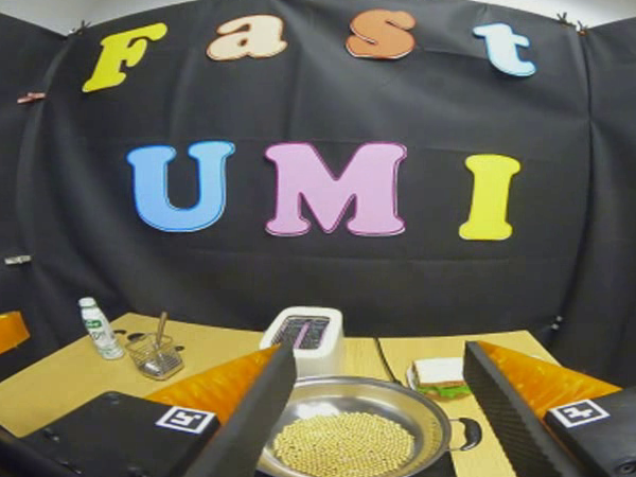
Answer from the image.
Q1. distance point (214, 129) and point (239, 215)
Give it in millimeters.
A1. Approx. 279mm.

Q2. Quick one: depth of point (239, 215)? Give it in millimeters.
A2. Approx. 846mm.

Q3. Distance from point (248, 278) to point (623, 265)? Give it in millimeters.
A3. Approx. 1130mm.

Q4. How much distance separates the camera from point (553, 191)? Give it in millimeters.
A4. Approx. 732mm.

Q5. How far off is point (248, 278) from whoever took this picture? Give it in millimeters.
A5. Approx. 886mm.

